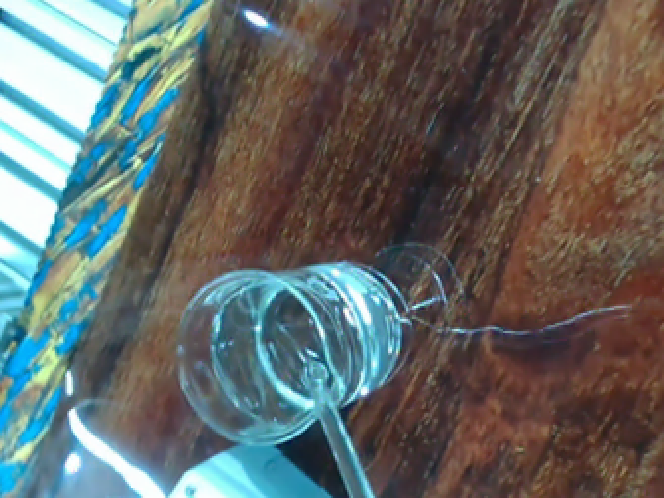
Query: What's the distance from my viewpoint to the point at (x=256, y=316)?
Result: About 42.2 cm
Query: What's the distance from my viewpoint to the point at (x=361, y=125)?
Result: About 48.4 cm
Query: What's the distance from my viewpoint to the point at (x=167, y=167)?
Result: About 53.7 cm
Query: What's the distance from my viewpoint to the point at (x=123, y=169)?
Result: About 54.9 cm
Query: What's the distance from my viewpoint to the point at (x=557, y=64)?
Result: About 43.9 cm
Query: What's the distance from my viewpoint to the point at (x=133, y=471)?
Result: About 56.0 cm
